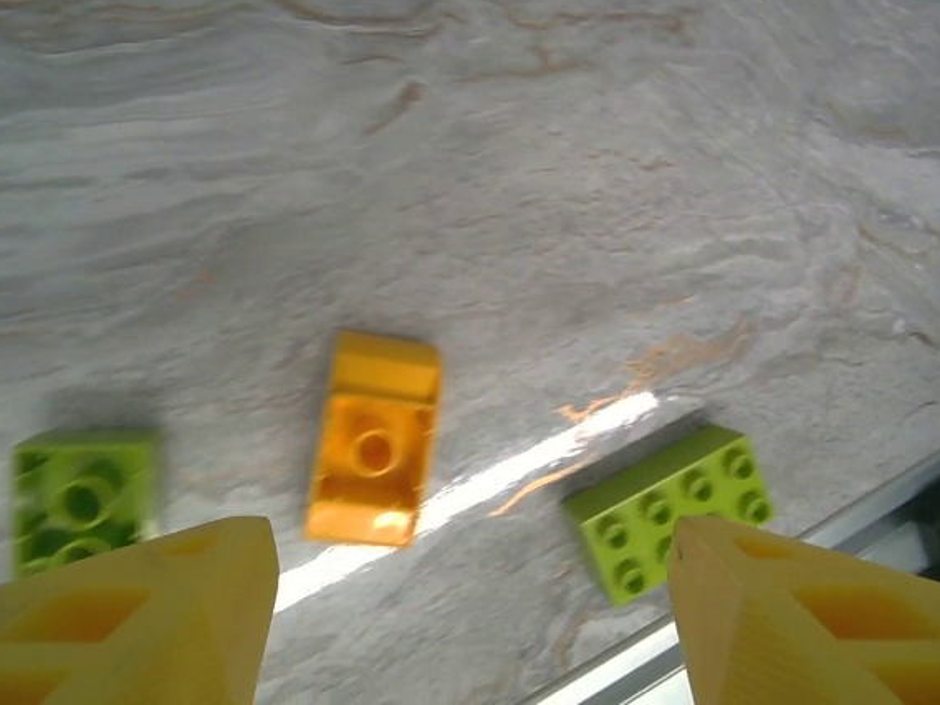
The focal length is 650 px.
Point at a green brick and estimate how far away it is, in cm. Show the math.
Location: (707, 474)
Opposite edges: (587, 555), (756, 467)
Size in pixels = √((756 − 587)² + (555 − 467)²) = 191 px
Actual size ≈ 6.3 cm
Depth = focal length × actual size ÷ size in pixels = 650 × 6.3 ÷ 191 = 21.4 cm
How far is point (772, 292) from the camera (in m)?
0.235
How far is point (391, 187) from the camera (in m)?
0.203
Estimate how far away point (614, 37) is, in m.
0.218
